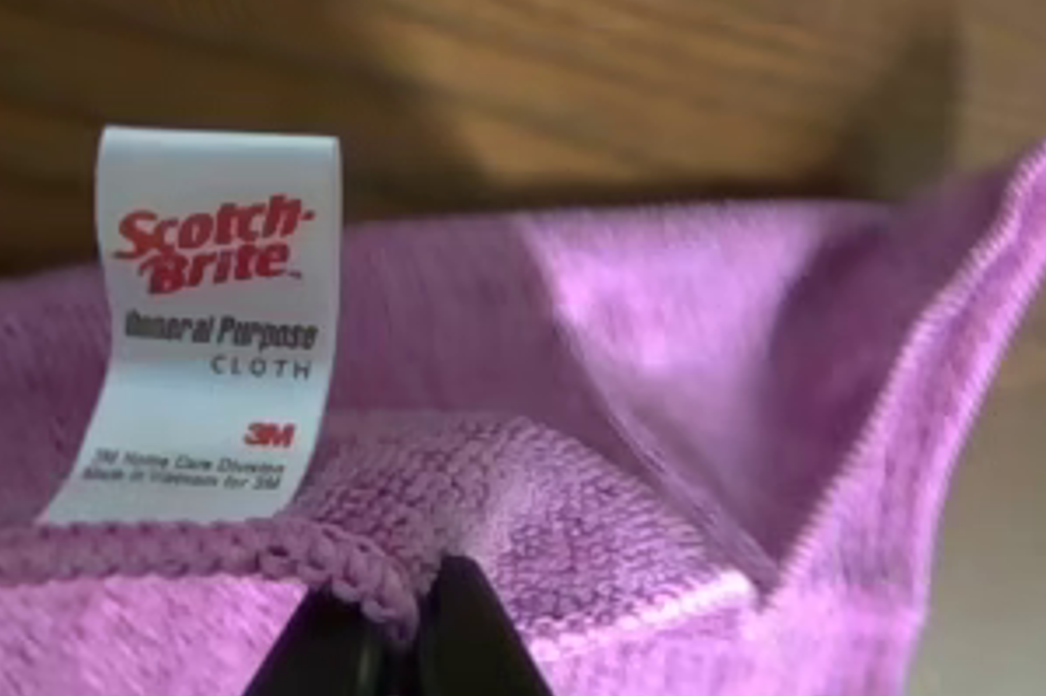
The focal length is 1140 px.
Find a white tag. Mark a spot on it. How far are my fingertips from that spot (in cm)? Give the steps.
Where the fingertips would meet: pixel (382, 611), depth: about 9.5 cm
White tag: pixel (218, 201), depth: about 16.4 cm
Forward = object depth - fingertip depth = 16.4 - 9.5 = 6.9 cm
Right of the fingertips: about -2.4 cm
Down from the fingertips: about -3.5 cm
Distance = sqrt(forward^2 + right^2 + down^2) = sqrt(6.9^2 + (-2.4)^2 + (-3.5)^2) = 8.1 cm
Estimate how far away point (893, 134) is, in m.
0.288
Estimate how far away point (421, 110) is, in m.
0.192
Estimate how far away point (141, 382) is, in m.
0.157
